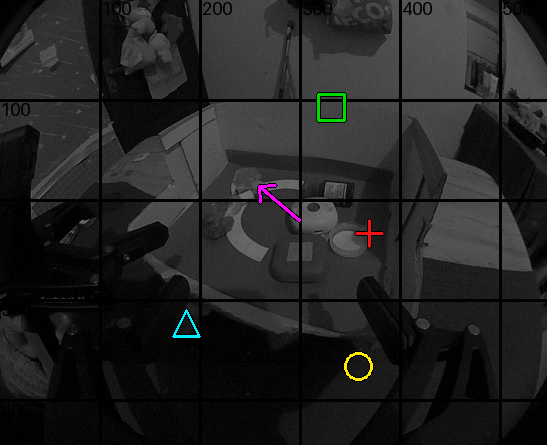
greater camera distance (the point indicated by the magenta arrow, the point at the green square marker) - The point indicated by the magenta arrow
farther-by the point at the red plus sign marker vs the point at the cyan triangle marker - 5.1 centimetres
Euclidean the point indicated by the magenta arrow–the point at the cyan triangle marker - 18.0 centimetres
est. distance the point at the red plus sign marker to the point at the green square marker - 15.3 centimetres
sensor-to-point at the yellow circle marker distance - 12.7 centimetres
